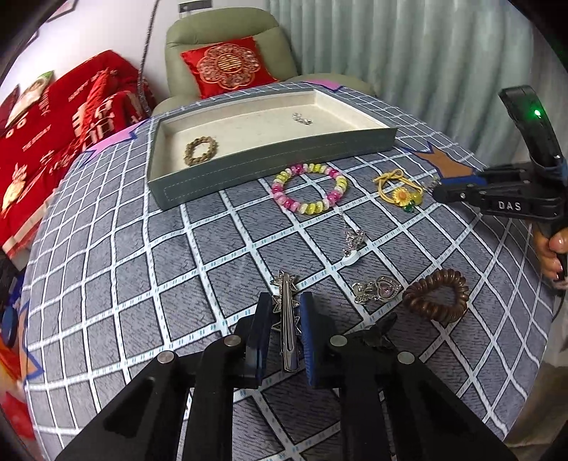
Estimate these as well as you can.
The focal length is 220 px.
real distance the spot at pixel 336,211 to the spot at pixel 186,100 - 34 inches
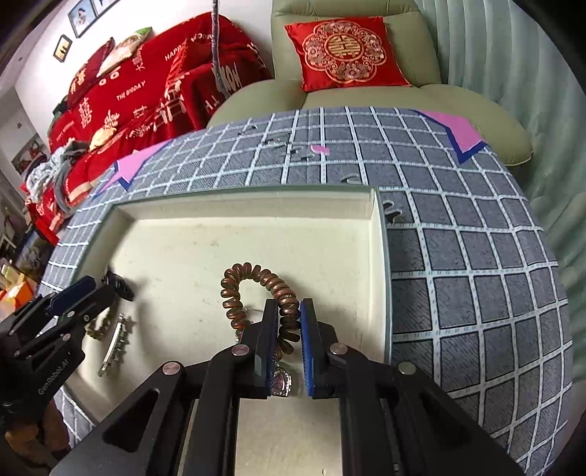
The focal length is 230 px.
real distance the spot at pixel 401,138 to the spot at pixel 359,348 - 10 inches
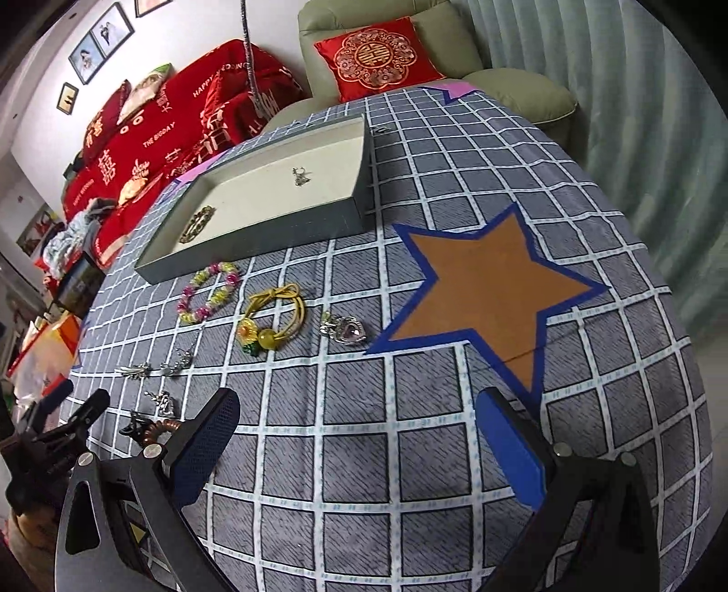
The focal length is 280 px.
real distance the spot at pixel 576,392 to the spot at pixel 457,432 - 3 inches
